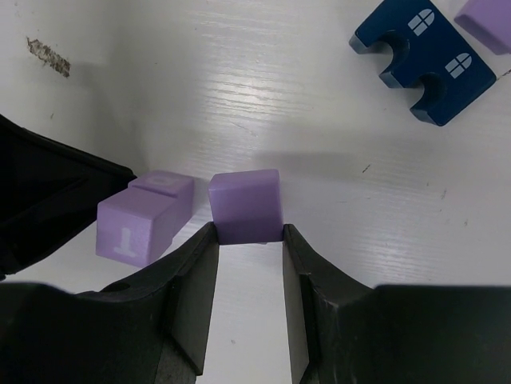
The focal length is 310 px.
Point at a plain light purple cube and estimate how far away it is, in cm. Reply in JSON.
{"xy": [245, 206], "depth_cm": 13.1}
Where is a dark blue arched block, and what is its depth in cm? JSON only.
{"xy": [423, 55], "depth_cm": 13.5}
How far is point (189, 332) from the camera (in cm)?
8.8
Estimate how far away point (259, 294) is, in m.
0.22
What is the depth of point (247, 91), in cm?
18.0
